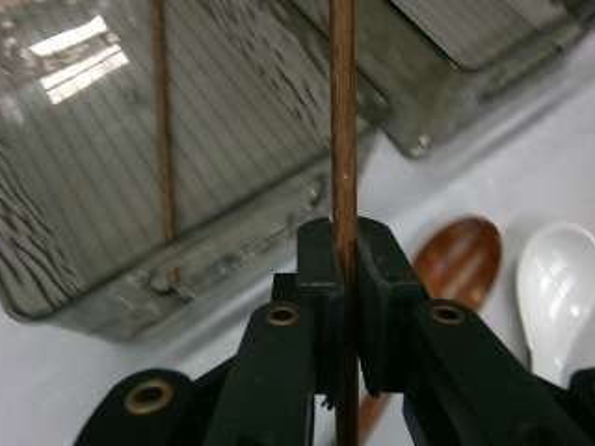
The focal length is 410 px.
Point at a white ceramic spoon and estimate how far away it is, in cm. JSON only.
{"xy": [562, 261], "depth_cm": 20.6}
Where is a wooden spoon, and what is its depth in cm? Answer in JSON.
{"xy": [458, 259], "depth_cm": 20.3}
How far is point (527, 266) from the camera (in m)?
0.206
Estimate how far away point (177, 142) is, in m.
0.235
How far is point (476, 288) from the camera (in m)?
0.200
